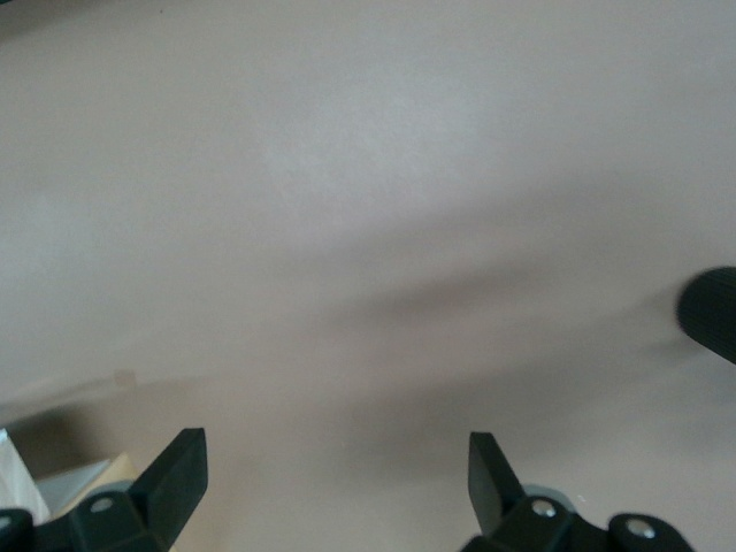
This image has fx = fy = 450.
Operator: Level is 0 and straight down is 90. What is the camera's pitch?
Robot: 77 deg
